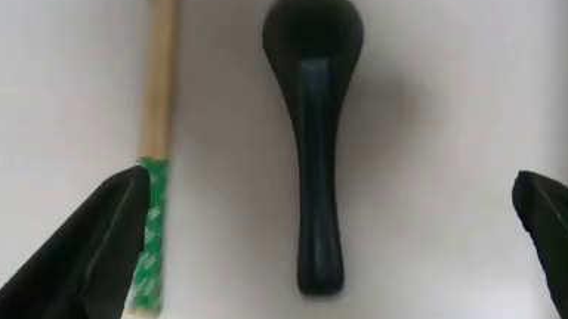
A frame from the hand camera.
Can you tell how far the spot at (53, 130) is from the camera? 22.0 centimeters
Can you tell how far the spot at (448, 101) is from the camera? 21.2 centimeters
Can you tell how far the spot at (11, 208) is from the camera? 21.9 centimeters
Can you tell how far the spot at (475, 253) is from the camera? 21.0 centimeters
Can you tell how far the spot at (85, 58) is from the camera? 22.1 centimeters
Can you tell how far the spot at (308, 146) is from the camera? 19.9 centimeters
